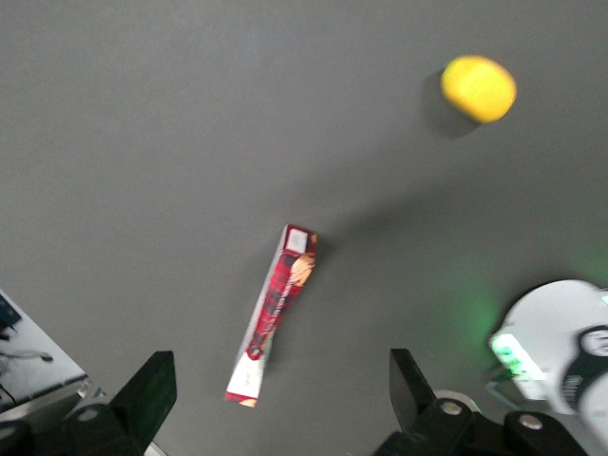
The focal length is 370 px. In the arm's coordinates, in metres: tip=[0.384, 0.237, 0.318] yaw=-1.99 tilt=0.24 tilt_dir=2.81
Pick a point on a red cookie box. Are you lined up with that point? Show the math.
Red cookie box: pixel (274, 312)
Where the gripper would land: (289, 175)
Offset right in the picture ~ -0.021 m
Offset up in the picture ~ -0.137 m
Picture right, in the arm's axes = (cos(yaw), sin(yaw)) = (cos(-1.99), sin(-1.99)) = (-0.407, -0.913)
Picture up, in the arm's axes = (-sin(yaw), cos(yaw)) = (0.913, -0.407)
Move = offset right * picture right + offset up * picture up = -0.021 * (-0.407, -0.913) + (-0.137) * (0.913, -0.407) = (-0.117, 0.075) m
Target = tip + move = (0.384, 0.237) + (-0.117, 0.075) = (0.267, 0.312) m
Distance to move = sqrt((-0.117)**2 + 0.075**2) = 0.139 m
Lined up (within 0.02 m)? 0.139 >= 0.02, so no
